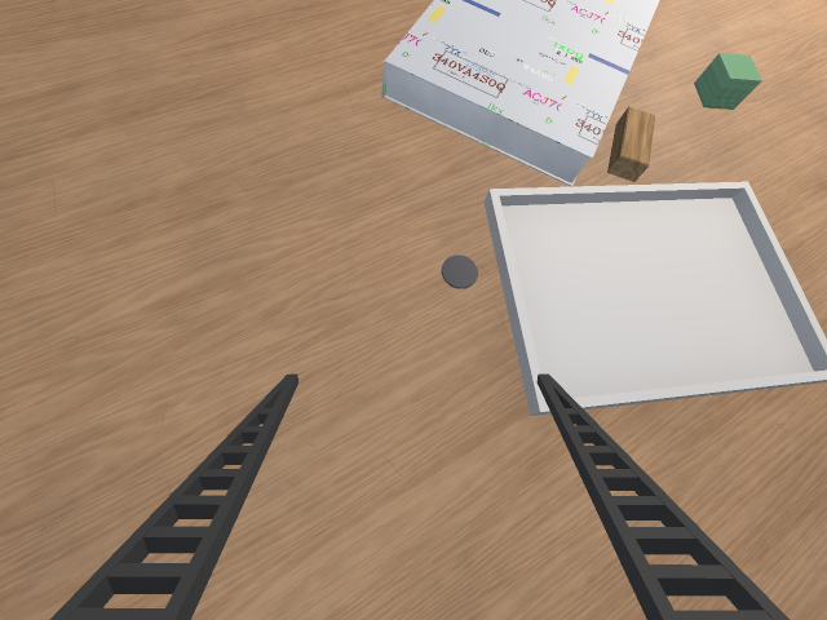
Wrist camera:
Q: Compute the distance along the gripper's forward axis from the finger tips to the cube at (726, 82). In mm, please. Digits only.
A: 245
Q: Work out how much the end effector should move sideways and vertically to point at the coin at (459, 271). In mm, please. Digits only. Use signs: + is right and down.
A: 28, -11
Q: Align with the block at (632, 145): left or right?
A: right
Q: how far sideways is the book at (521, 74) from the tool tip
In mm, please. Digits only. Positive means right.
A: 78
